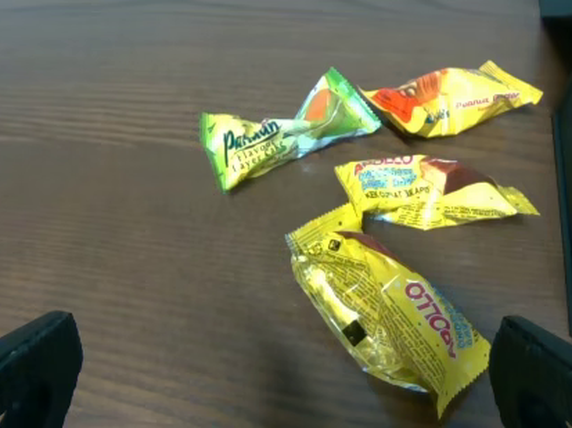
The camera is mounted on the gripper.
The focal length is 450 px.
Based on the photo, which is closer to the gripper's fingertips: the Apollo packet seen at (421, 191) or the yellow packet seen at (412, 340)?
yellow packet
Would you say the claw sits to the left of the green packet seen at (248, 146)? Return a boolean.
False
Relative to where the yellow packet seen at (412, 340) is, is the green packet seen at (248, 146) closer to the lens or farther from it?
farther
Which vertical direction in the frame gets the green packet seen at (248, 146) over to the yellow packet seen at (412, 340)?
down
